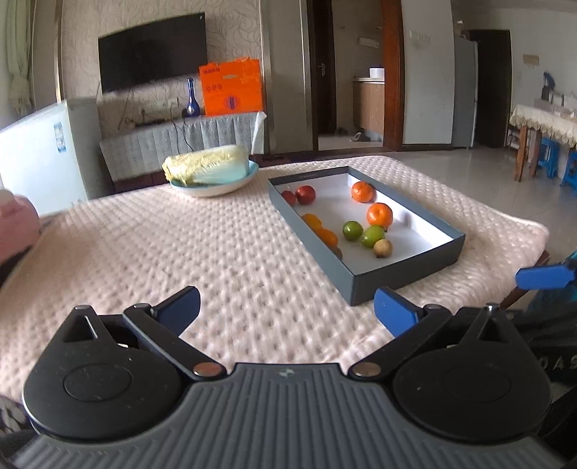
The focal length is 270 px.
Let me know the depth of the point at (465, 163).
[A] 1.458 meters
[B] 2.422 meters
[B]
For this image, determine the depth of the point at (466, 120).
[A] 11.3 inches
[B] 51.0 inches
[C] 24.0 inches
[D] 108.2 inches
[D]
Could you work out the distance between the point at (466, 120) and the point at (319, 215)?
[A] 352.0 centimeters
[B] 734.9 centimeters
[A]
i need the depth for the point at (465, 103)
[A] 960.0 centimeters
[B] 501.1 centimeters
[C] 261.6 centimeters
[C]
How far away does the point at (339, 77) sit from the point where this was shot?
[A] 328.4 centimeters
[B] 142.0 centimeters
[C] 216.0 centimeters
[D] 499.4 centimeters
[A]
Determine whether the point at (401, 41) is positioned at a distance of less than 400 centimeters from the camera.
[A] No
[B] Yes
[B]
